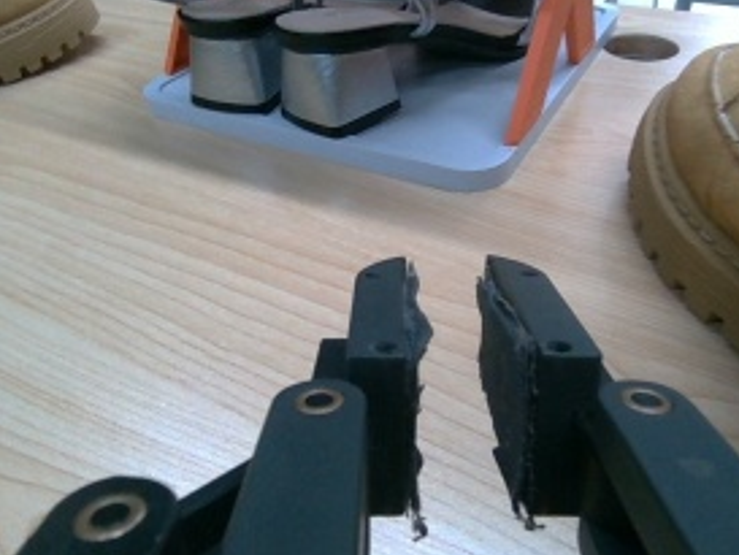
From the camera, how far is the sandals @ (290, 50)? The sandals @ (290, 50) sits about 28.8 centimeters away.
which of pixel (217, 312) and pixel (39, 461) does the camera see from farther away It would be pixel (217, 312).
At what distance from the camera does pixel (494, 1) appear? Looks like 42.1 centimeters.
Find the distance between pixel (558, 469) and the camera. I'd say 7.7 centimeters.
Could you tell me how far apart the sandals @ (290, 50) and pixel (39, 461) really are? Around 20.7 centimeters, point to point.
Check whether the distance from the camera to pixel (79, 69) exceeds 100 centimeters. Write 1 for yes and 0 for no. 0
